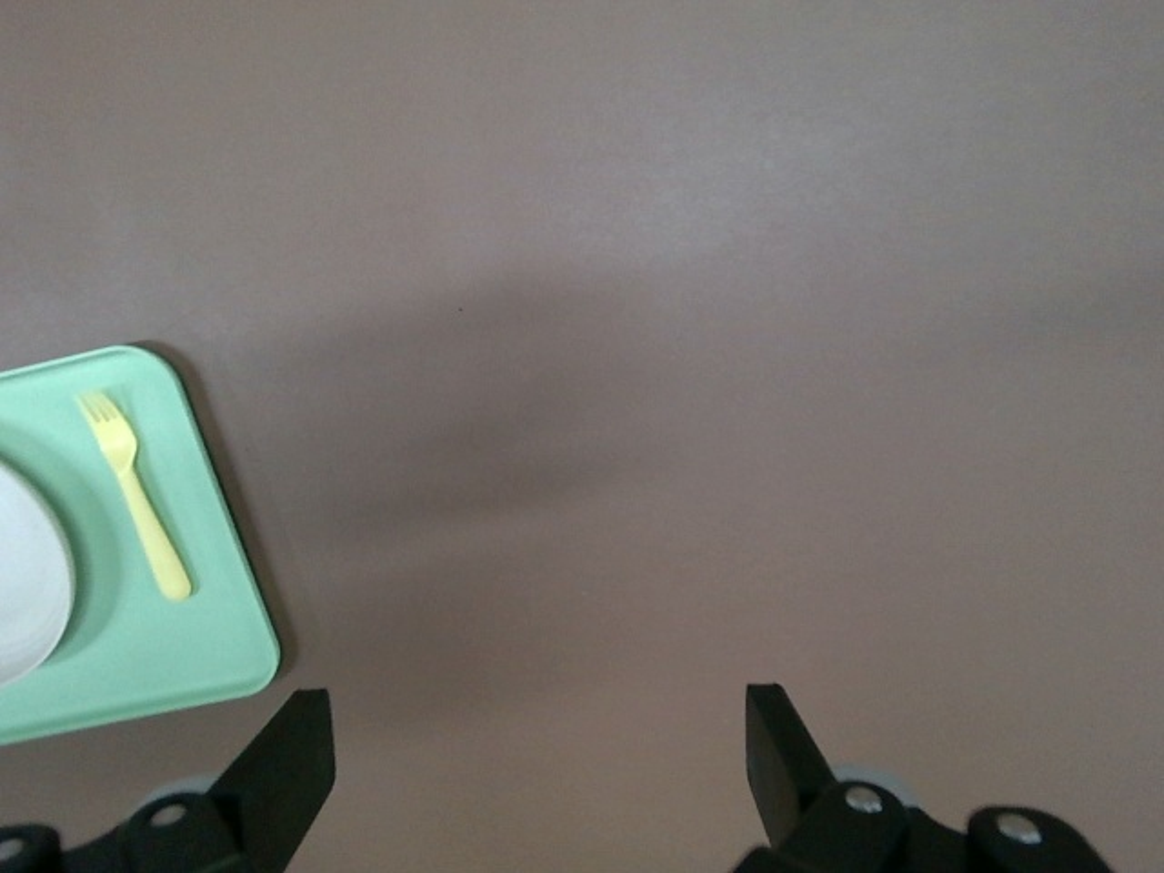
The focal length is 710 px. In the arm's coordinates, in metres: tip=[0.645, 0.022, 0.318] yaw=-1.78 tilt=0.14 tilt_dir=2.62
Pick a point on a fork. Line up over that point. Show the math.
Fork: at (137, 491)
Where the gripper would land: (585, 411)
Offset right in the picture ≈ -0.311 m
Offset up in the picture ≈ -0.052 m
Picture right, in the arm's axes = (cos(yaw), sin(yaw)) = (cos(-1.78), sin(-1.78)) = (-0.208, -0.978)
Picture up, in the arm's axes = (-sin(yaw), cos(yaw)) = (0.978, -0.208)
Move = offset right × picture right + offset up × picture up = -0.311 × (-0.208, -0.978) + (-0.052) × (0.978, -0.208) = (0.014, 0.315) m
New position = tip + move = (0.645, 0.022) + (0.014, 0.315) = (0.659, 0.337) m
Length of the move = √(0.014² + 0.315²) = 0.315 m
Lined up already (within 0.02 m)? 0.315 ≥ 0.02, so no
